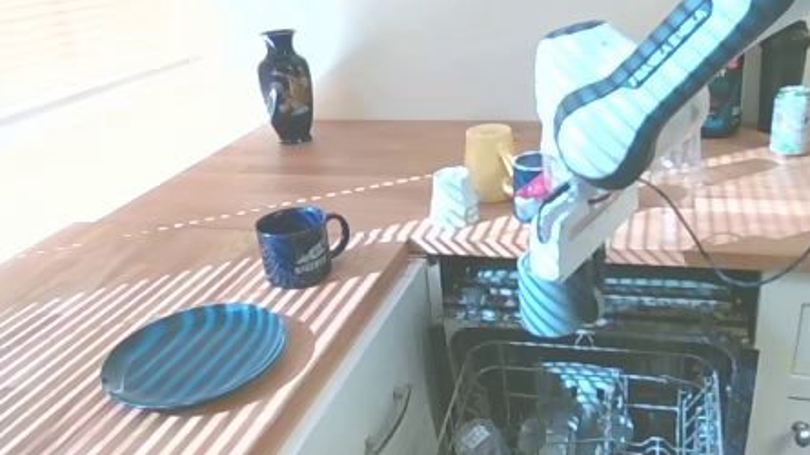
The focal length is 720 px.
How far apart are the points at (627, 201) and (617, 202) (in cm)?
2.6
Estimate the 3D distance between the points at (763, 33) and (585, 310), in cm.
41.7
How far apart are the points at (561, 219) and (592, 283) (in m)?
0.134
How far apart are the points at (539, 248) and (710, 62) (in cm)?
27.5
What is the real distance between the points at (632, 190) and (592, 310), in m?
0.155
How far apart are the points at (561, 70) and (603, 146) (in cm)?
13.5
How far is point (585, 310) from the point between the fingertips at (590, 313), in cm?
1.7
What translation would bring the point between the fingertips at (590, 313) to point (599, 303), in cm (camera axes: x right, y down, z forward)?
0.9, -1.4, -0.8
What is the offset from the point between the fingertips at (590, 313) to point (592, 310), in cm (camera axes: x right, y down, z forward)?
-0.2, -0.7, -2.1
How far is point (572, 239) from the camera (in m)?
0.783
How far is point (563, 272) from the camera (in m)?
0.776
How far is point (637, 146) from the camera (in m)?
0.621
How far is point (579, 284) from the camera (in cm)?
85.6
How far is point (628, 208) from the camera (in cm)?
89.2
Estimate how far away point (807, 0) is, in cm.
53.9
